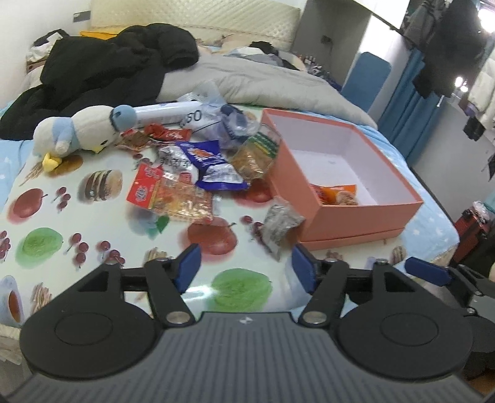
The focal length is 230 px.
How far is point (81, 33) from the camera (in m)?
1.132
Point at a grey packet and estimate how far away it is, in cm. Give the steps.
Pixel: (279, 225)
Opposite edges: (265, 246), (291, 205)
Span in pixels = sqrt((291 - 265)^2 + (246 - 205)^2) = 49 px
True span: about 8.3 cm
Depth = focal length * true span / span in pixels = 230 * 8.3 / 49 = 39.0 cm
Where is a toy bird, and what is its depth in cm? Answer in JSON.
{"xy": [77, 129], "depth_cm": 38.8}
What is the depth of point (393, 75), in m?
1.796
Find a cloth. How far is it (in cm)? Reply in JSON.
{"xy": [55, 223], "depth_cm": 30.9}
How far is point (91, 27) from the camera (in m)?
1.175
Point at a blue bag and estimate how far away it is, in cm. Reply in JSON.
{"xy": [213, 164], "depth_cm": 48.1}
